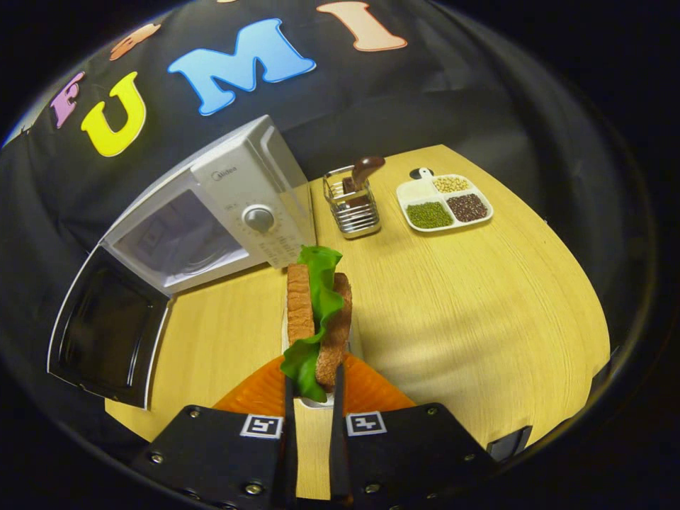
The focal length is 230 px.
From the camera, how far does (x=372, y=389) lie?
0.293 ft

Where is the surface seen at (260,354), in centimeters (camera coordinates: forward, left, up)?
(30.0, 11.8, -17.4)

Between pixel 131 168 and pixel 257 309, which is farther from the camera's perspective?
pixel 131 168

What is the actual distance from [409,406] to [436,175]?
52.7 centimetres

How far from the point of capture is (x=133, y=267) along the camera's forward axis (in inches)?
13.47

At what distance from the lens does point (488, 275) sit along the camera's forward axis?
0.28 metres

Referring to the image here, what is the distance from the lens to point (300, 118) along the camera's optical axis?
1.624 ft

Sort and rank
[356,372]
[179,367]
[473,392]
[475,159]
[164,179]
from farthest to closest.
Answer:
[475,159]
[179,367]
[164,179]
[473,392]
[356,372]

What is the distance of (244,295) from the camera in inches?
15.91

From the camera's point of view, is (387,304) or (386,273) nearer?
(387,304)

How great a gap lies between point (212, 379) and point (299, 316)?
318 millimetres

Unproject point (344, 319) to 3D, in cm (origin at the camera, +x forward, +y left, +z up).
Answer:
(12.7, -0.3, -4.3)

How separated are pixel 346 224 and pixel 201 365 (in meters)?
0.40

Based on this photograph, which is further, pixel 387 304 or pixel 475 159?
pixel 475 159

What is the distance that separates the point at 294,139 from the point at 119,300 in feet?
2.10

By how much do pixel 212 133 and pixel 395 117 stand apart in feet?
1.70

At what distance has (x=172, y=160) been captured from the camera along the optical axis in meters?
0.48

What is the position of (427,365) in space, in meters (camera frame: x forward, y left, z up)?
(0.225, -0.109, -0.146)

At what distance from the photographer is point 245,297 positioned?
0.40m

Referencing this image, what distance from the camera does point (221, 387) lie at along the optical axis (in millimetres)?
267

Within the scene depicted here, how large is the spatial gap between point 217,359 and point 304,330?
0.32 metres

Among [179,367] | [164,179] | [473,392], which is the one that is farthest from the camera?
[179,367]

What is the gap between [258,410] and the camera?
0.221 feet
